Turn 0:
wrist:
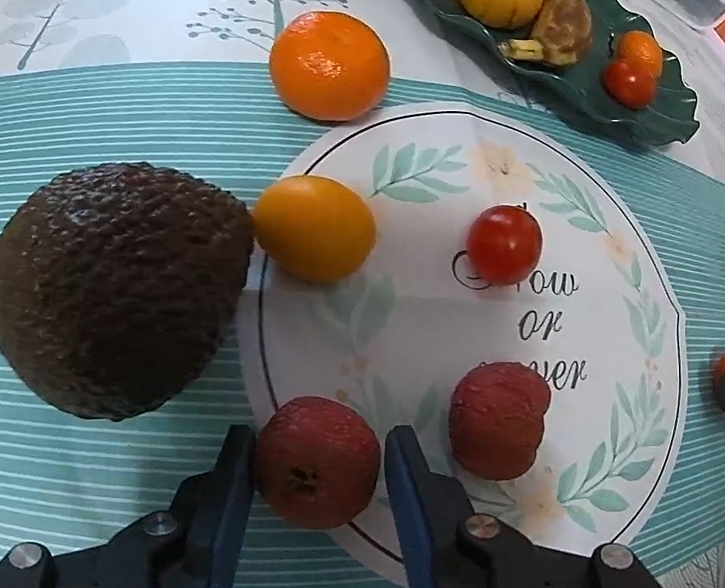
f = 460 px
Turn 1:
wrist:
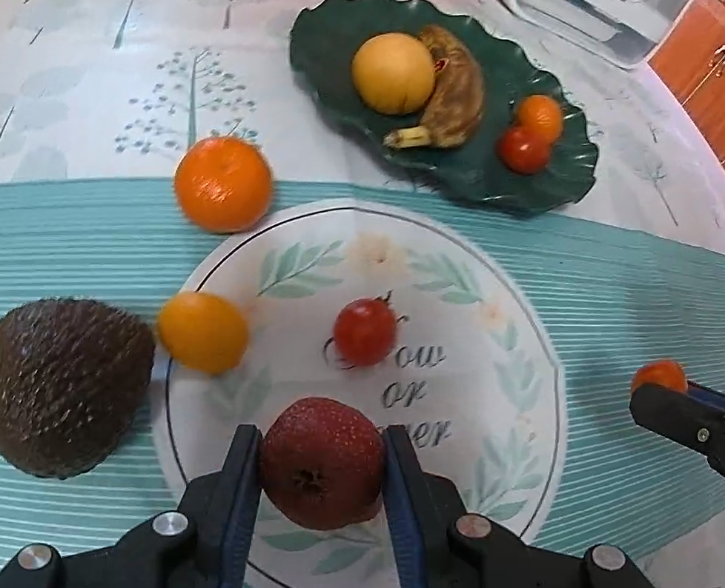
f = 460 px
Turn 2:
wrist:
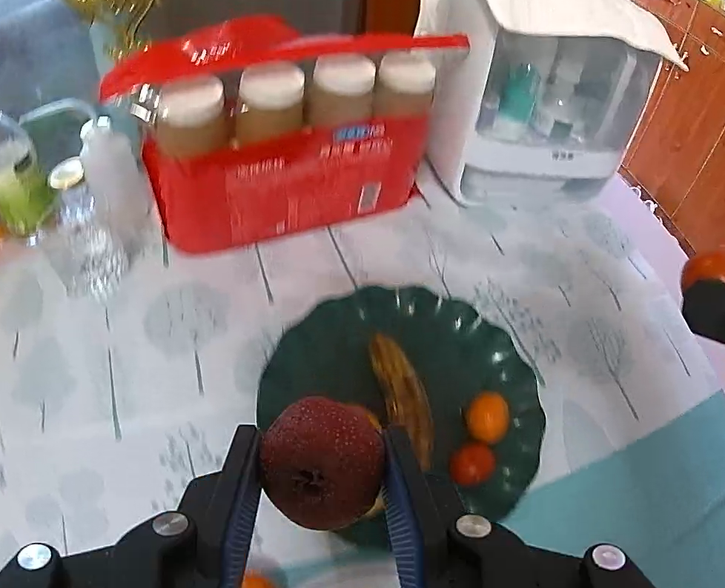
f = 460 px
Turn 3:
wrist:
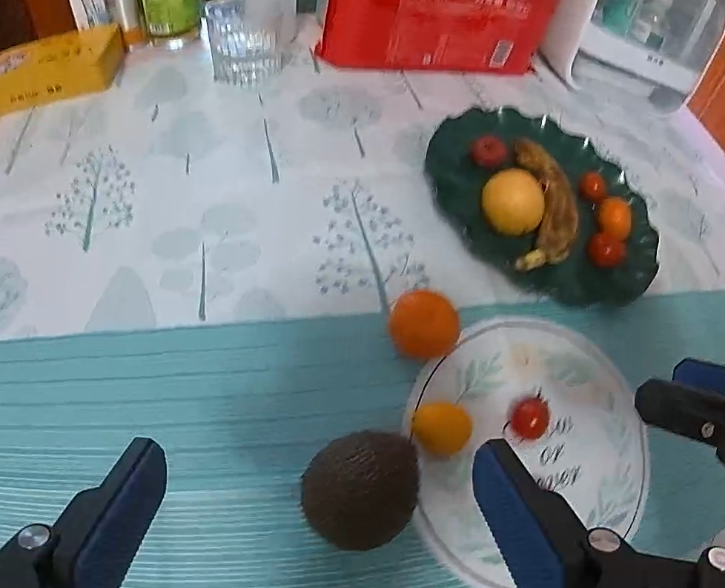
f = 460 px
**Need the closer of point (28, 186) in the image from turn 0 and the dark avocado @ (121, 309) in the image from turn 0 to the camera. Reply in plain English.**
The dark avocado @ (121, 309) in the image from turn 0 is the nearer one.

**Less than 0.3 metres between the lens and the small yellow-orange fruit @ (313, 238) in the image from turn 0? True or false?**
true

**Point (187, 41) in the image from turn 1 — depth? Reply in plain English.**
Roughly 0.281 metres from the viewpoint.

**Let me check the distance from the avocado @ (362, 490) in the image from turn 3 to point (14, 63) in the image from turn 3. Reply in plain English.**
I'd say 0.605 metres.

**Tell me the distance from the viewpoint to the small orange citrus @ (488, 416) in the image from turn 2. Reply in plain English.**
It's 0.348 metres away.

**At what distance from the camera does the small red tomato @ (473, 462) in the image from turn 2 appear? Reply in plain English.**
The camera is 0.332 metres from the small red tomato @ (473, 462) in the image from turn 2.

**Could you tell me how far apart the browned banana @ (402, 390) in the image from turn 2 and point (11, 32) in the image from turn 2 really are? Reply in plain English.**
Close to 0.593 metres.

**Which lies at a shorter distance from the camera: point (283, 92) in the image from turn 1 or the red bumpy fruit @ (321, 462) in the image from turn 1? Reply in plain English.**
That's the red bumpy fruit @ (321, 462) in the image from turn 1.

